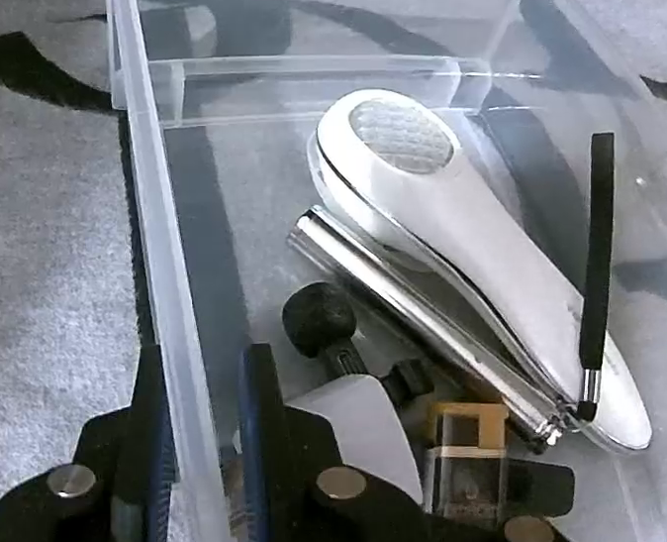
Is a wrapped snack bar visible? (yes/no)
No.
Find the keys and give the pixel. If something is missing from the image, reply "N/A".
N/A
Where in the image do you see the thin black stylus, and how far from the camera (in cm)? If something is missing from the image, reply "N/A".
[596, 266], 18.2 cm
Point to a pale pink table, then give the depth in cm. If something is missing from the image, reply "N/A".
N/A
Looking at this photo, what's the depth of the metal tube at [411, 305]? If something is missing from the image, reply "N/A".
18.9 cm.
